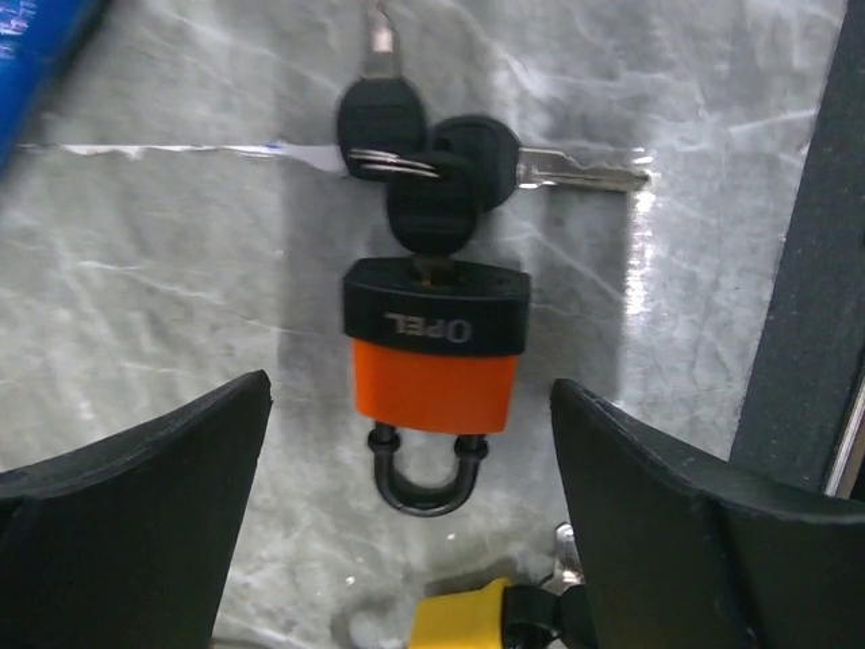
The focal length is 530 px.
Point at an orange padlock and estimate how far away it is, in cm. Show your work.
Location: (433, 383)
Edge pixels: (356, 382), (511, 394)
Size in pixels = √((511 − 356)² + (394 − 382)²) = 155 px
True size ≈ 4.0 cm
Depth = focal length × true size / size in pixels = 530 × 4.0 / 155 = 13.7 cm
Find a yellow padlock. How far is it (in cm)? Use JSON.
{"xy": [472, 615], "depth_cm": 16.7}
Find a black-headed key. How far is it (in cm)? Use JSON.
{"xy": [429, 217], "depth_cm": 12.0}
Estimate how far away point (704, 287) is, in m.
0.136
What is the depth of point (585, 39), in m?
0.118
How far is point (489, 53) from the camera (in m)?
0.122
